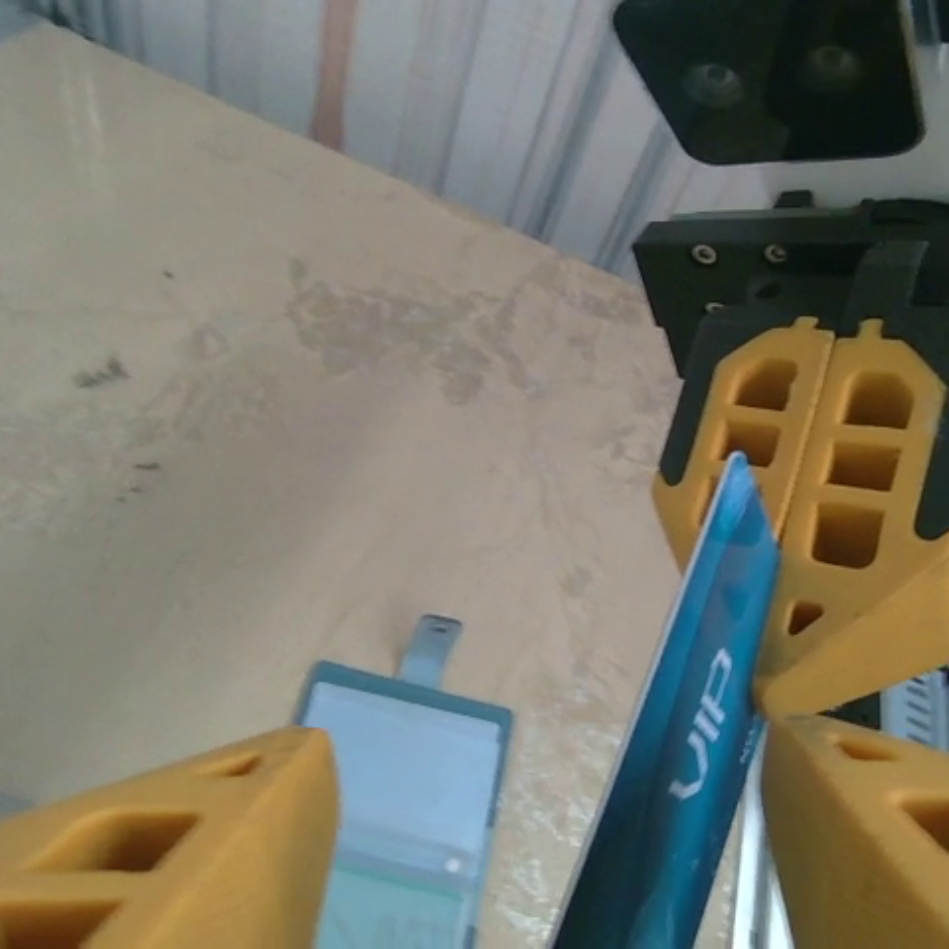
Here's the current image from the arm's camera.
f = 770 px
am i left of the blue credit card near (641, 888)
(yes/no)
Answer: Yes.
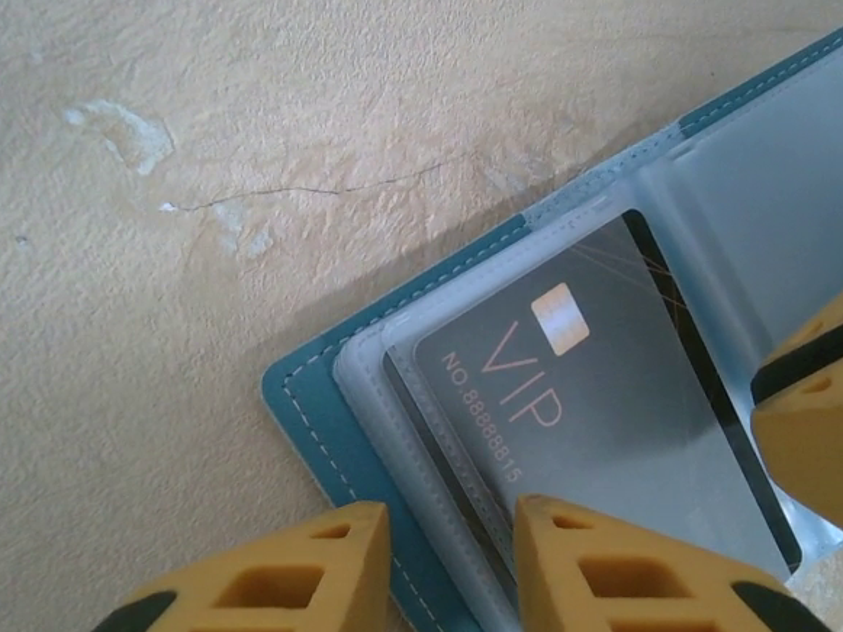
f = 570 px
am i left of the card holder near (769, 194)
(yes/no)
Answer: Yes.
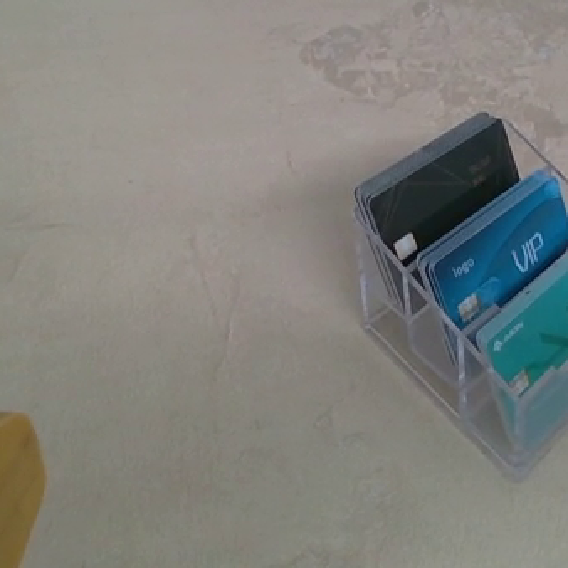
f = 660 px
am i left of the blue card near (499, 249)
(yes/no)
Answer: Yes.
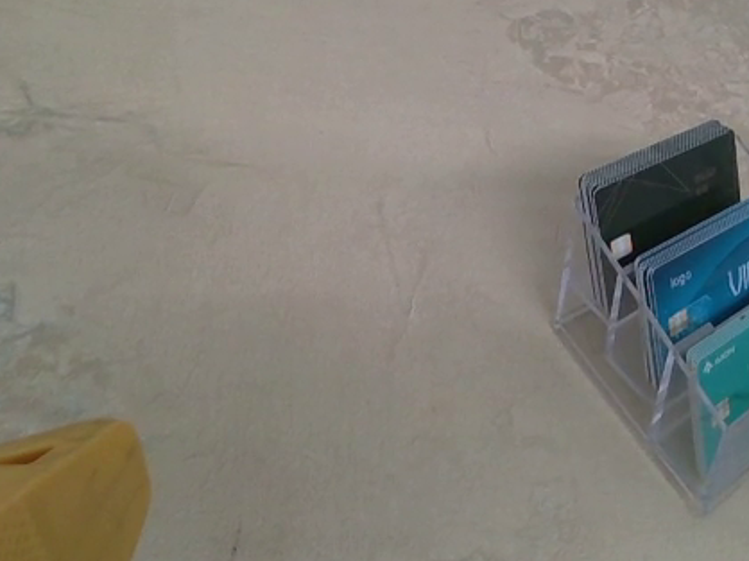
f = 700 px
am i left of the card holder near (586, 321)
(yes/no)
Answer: Yes.
